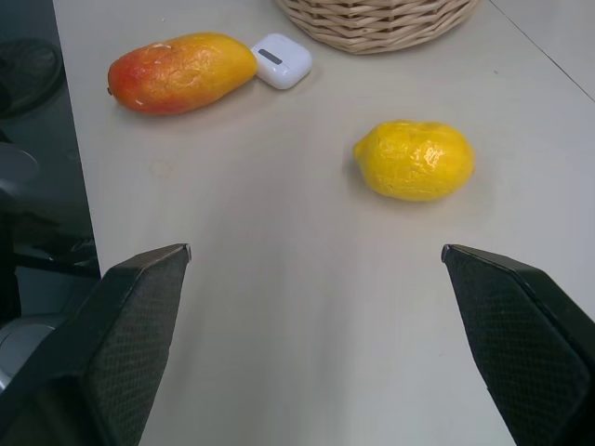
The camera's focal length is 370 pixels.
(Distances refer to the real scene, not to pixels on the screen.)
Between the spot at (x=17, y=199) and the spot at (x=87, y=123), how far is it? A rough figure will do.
About 17 centimeters.
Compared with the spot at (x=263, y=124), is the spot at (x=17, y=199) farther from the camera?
Yes.
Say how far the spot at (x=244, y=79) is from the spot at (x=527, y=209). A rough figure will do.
About 23 centimeters.
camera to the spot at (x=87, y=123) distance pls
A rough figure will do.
About 32 centimeters.
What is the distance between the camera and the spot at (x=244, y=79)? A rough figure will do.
About 29 centimeters.
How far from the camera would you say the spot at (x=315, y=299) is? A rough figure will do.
About 24 centimeters.
